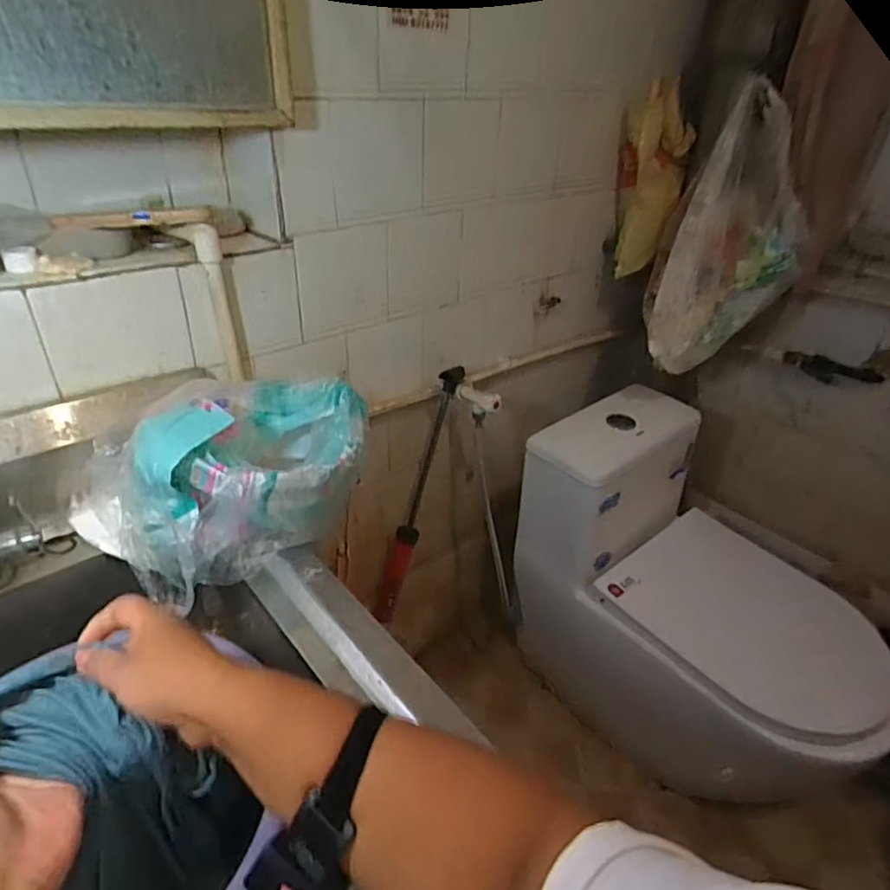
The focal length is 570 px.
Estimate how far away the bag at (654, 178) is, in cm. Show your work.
Endpoints: (661, 78), (643, 269)
True span ≈ 37.6 cm
Span in the image = √((661 − 643)² + (269 − 78)²) = 192 px
Distance = focal length × true span / span in the image = 570 × 37.6 / 192 = 111.6 cm
